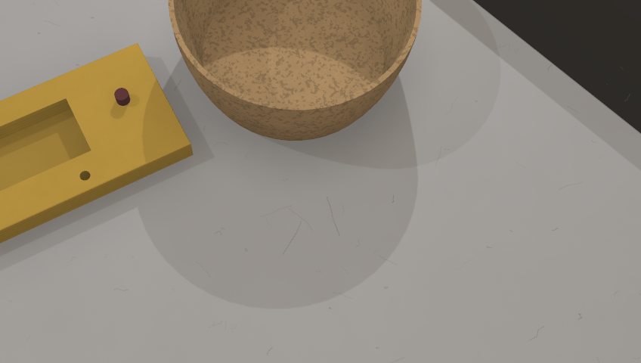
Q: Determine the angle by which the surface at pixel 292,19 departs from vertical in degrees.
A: 90°
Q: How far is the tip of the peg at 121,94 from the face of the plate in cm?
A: 0.8 centimeters
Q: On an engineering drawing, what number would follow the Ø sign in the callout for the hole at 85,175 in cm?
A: 0.7 centimeters
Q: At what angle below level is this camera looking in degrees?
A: 68°
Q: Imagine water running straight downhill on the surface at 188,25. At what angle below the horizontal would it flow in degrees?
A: 78°
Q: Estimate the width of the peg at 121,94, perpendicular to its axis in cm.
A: 1.0 centimeters
